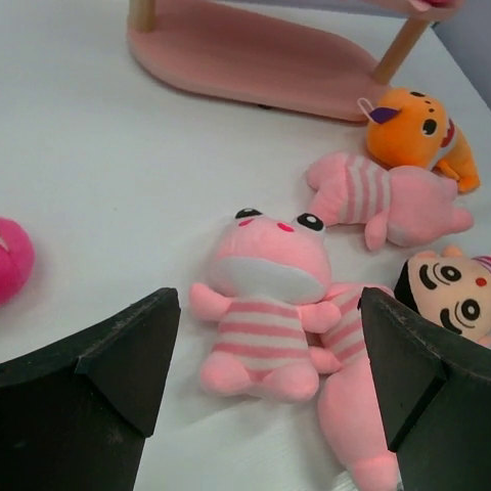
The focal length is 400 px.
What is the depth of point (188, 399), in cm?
35.3
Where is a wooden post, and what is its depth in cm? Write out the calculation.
Location: (144, 26)
Edge pixels: (128, 16), (154, 16)
Apparent span = 154 - 128 = 26 px
Physical span ~ 3.3 cm
Distance from the camera = focal length * physical span / apparent span = 400 * 3.3 / 26 = 50.8 cm
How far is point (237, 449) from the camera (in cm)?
34.8
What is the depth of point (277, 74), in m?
0.555
